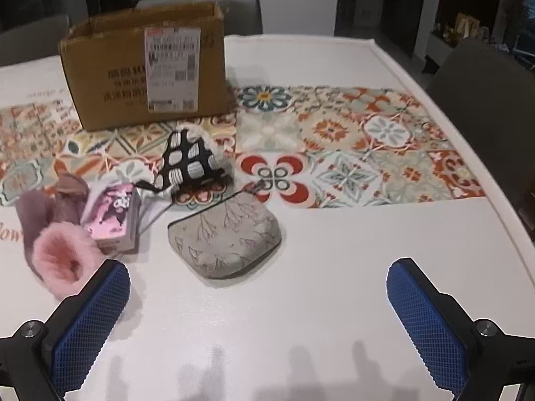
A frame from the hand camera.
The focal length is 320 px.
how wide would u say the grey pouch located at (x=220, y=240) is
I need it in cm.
~9.1 cm
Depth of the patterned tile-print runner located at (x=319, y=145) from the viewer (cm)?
~41.1 cm
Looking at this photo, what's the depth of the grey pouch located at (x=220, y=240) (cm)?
~28.3 cm
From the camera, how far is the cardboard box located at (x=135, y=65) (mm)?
~381 mm
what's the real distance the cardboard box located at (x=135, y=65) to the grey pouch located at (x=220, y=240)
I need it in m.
~0.260 m
